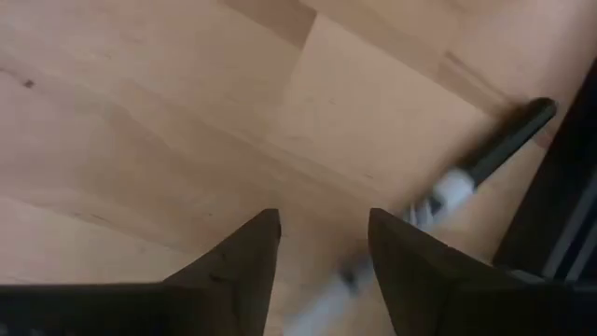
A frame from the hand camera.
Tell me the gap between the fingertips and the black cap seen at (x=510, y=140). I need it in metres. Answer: 0.076 m.
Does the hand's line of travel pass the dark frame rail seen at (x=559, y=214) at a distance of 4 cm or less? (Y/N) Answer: N.
